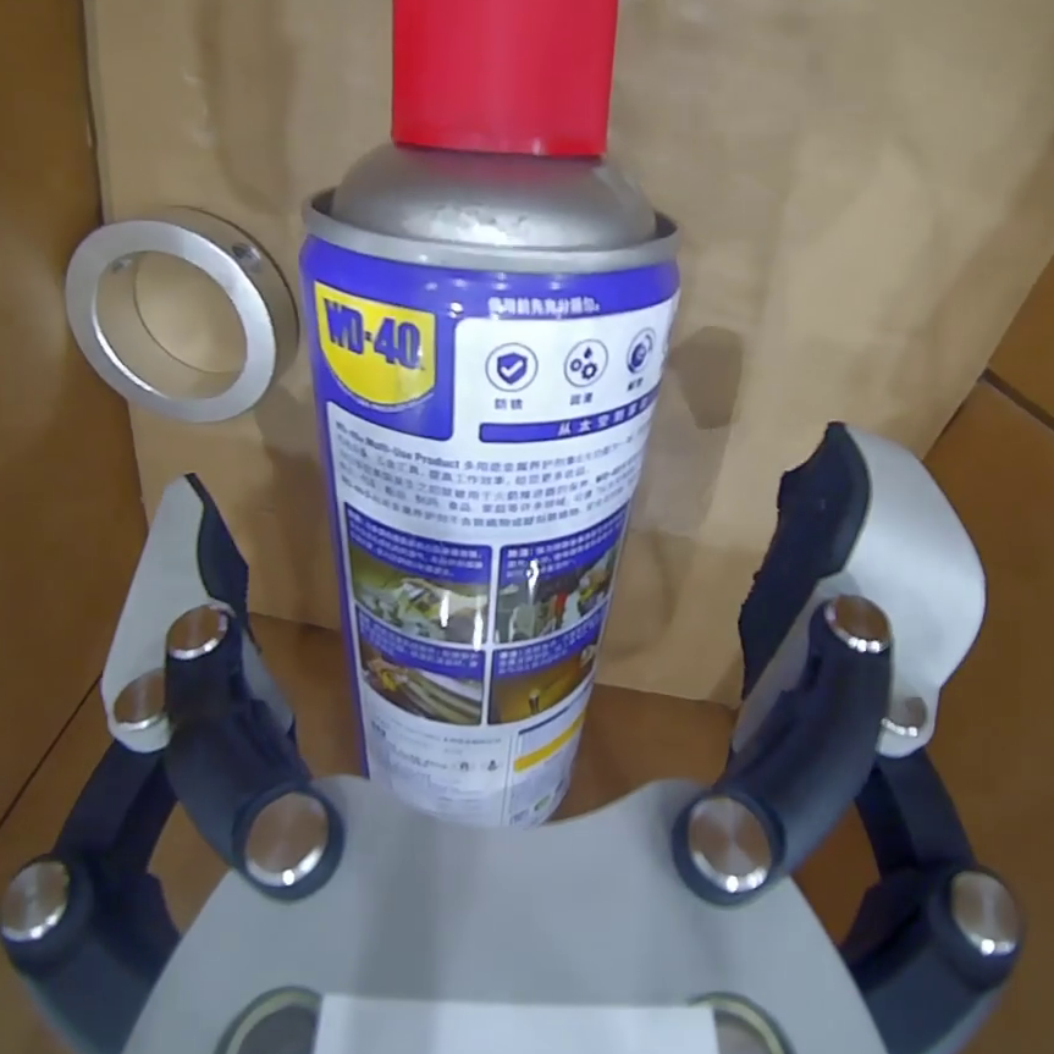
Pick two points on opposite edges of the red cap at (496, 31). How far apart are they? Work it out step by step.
Physical span ≈ 2.6 cm
Opposite edges: (393, 26), (614, 37)
Apparent span = √((614 − 393)² + (37 − 26)²) = 221 px
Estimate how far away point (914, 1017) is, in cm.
5.1
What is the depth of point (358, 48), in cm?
11.3
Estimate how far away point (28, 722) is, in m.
0.14
